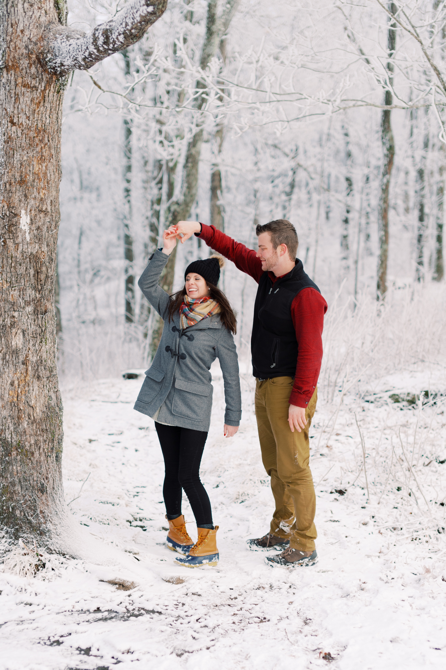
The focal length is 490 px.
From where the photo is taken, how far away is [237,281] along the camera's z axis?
2162cm

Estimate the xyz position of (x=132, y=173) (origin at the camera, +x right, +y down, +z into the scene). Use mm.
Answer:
(-2479, -4440, 13328)

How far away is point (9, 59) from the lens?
236cm

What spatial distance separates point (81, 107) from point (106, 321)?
15.9 metres

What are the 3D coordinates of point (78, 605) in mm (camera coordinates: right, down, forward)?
(-667, 1252, 2240)

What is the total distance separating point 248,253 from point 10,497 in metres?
2.02

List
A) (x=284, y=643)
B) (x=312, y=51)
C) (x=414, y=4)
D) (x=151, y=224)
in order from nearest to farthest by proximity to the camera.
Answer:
(x=284, y=643)
(x=414, y=4)
(x=312, y=51)
(x=151, y=224)

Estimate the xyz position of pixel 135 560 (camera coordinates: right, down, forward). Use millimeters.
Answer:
(-498, 1287, 2768)

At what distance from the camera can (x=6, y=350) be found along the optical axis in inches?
96.9

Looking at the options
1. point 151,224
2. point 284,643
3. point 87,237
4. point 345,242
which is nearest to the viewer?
point 284,643

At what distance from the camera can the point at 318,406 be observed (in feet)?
18.3

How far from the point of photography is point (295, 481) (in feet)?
9.27

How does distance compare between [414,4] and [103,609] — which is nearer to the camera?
[103,609]

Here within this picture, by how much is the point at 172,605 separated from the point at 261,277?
189 cm

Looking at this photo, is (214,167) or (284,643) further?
(214,167)

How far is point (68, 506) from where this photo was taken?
2822 millimetres

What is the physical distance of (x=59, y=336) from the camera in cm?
1133

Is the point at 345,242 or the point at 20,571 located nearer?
the point at 20,571

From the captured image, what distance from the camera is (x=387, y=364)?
244 inches

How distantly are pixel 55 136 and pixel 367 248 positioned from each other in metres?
24.2

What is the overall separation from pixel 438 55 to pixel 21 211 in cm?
697

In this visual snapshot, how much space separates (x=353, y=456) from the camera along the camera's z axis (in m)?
4.28

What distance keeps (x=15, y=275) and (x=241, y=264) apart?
1.44 m
